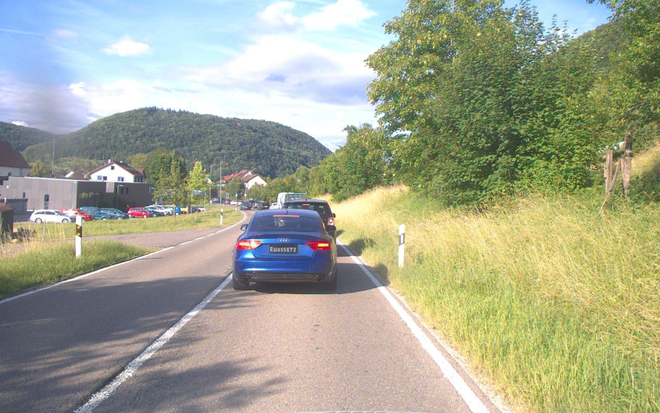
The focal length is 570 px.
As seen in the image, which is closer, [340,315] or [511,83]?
[340,315]

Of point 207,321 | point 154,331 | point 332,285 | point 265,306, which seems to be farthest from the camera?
point 332,285

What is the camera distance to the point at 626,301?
6.68 m

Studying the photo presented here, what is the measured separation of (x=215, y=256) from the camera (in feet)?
52.0

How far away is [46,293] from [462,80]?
52.3 feet

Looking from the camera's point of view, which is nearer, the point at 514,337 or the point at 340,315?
the point at 514,337

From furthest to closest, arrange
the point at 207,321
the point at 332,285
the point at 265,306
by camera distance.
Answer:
the point at 332,285 → the point at 265,306 → the point at 207,321

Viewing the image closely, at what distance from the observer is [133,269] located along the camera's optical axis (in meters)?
12.6

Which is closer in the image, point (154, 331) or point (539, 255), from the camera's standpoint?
point (154, 331)

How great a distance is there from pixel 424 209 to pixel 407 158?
339 cm

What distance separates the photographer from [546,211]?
1334 cm

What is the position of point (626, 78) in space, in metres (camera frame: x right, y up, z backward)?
(5.59, 2.29, -10.59)

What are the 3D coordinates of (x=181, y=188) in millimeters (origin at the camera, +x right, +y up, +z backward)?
(-16049, 1874, -61149)

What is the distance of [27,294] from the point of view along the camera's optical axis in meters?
9.13

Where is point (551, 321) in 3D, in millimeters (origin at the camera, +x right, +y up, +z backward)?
(2377, -1168, -6036)

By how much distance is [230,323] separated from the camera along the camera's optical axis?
7192mm

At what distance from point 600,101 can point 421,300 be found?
461cm

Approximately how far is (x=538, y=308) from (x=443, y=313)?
3.84ft

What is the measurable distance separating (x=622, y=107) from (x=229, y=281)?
774 centimetres

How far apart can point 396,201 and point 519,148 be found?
2053 cm

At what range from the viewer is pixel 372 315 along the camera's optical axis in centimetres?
784

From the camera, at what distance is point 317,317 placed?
7578 mm

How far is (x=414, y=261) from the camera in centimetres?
1314
